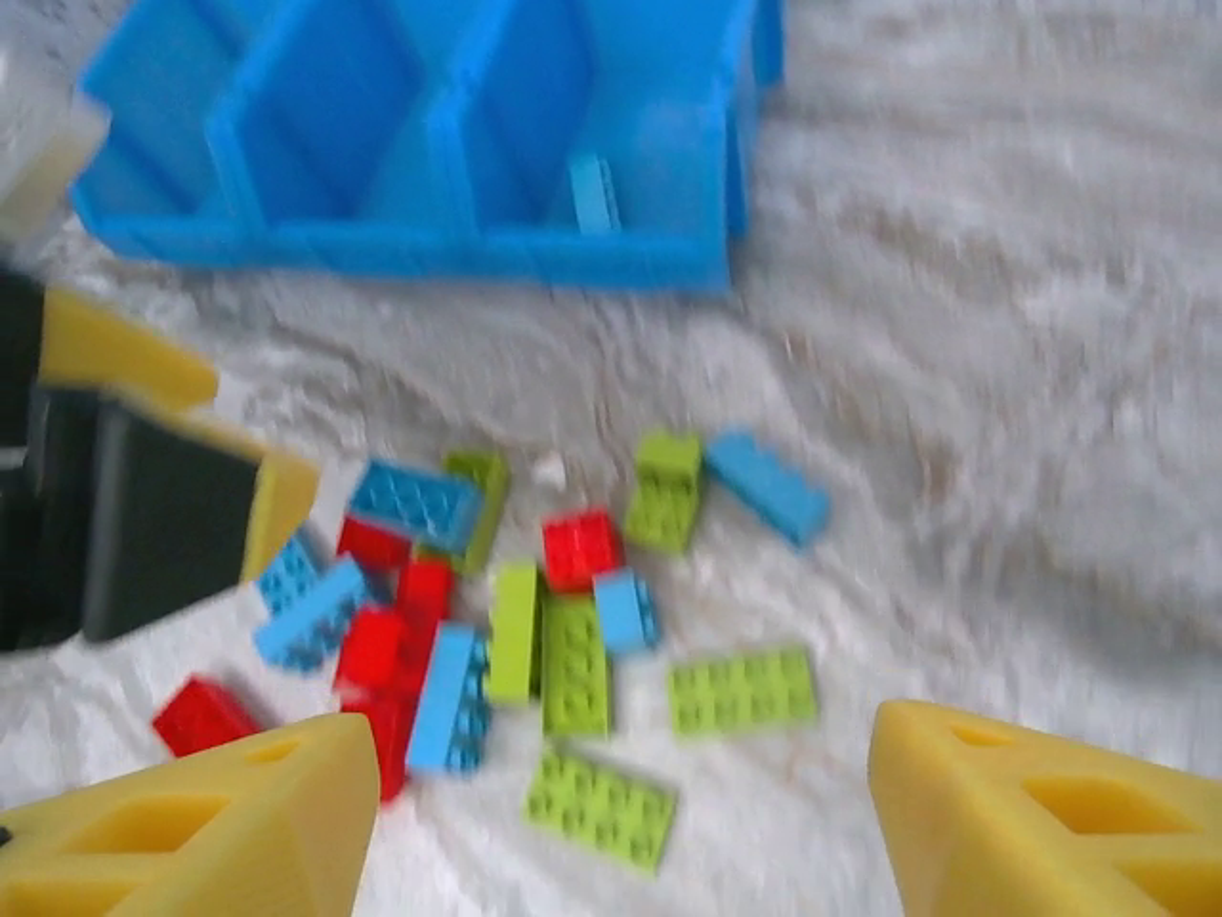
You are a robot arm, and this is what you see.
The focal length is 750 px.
The length of the lime brick at 617,812 is about 2.5 inches.
For the red lego at 583,549, the width is 1.4 inches.
In camera coordinates, the red lego at 583,549 has a depth of 13.7 inches.
